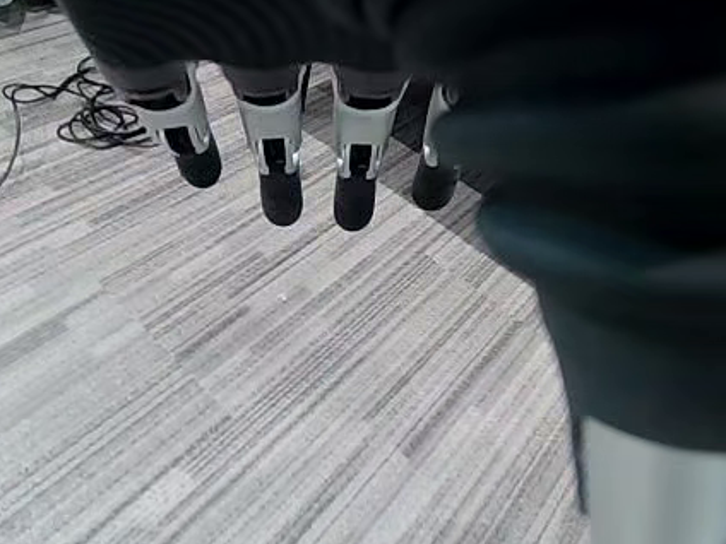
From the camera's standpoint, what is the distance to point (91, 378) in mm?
619

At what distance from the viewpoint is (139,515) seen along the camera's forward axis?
543 millimetres

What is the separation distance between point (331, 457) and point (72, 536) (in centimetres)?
28.4

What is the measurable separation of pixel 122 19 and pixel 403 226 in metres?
0.84

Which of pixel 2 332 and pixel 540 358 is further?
pixel 540 358

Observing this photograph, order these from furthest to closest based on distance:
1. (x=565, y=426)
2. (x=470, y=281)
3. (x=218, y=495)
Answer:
(x=470, y=281)
(x=565, y=426)
(x=218, y=495)

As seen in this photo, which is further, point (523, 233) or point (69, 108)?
point (69, 108)

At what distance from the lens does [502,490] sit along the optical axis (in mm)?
659

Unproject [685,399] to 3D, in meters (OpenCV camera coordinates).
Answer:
(0.037, 0.015, 0.064)

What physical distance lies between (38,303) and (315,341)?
36.5cm

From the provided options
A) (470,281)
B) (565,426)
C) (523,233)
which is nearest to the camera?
(523,233)

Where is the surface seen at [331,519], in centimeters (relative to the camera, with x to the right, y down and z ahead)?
(-3.6, 27.7, 58.9)

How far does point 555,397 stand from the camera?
77.1 cm

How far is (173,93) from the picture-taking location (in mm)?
110

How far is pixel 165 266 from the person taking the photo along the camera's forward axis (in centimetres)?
74.7

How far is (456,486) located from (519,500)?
8.0cm

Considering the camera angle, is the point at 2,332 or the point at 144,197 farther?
the point at 144,197

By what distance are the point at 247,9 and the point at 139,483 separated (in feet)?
1.98

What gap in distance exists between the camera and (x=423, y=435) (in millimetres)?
681

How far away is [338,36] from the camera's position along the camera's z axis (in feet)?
0.24

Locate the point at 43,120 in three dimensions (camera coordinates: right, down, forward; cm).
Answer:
(-52.9, -25.1, 85.2)

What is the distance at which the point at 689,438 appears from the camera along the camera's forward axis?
0.219ft

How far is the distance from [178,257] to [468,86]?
75.3 centimetres
